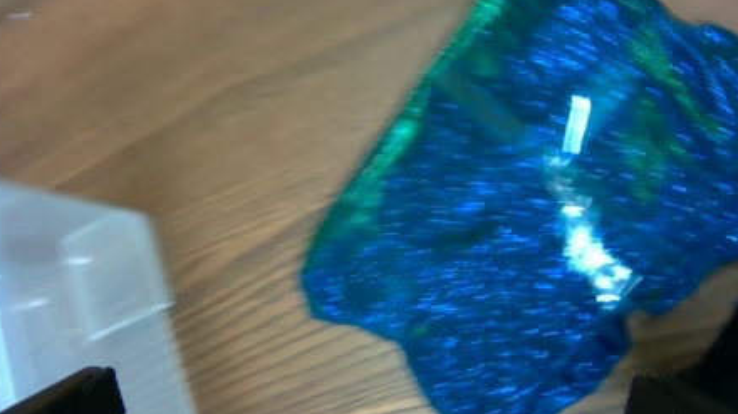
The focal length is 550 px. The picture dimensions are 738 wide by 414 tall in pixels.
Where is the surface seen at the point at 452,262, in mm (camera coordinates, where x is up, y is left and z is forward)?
(-25, -38, 250)

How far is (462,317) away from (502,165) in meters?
0.07

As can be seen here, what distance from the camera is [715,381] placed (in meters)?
0.24

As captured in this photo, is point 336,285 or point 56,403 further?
point 336,285

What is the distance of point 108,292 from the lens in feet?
1.24

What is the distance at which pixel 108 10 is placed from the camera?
403mm

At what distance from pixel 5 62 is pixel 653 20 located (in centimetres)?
46.5

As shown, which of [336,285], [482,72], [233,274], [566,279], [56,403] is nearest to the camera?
[56,403]

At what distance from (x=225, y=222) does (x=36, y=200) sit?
0.11 m

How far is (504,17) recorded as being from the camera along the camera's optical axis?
249 millimetres

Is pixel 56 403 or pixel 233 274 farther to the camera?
pixel 233 274

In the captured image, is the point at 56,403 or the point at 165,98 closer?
the point at 56,403

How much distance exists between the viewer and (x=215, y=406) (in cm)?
34.6

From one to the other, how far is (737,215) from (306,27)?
0.26 meters

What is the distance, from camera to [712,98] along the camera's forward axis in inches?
8.35

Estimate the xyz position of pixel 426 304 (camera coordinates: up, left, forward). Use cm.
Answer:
(-4.5, -2.7, 25.5)

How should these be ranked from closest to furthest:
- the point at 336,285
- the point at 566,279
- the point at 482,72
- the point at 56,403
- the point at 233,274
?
the point at 56,403, the point at 566,279, the point at 482,72, the point at 336,285, the point at 233,274

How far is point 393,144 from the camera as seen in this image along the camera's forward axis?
275mm

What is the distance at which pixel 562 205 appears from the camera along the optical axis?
0.760ft

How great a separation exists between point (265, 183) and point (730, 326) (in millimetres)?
262

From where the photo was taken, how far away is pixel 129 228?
374mm

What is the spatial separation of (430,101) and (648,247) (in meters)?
0.12

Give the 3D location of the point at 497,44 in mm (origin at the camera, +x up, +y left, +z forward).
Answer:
(75, -59, 248)
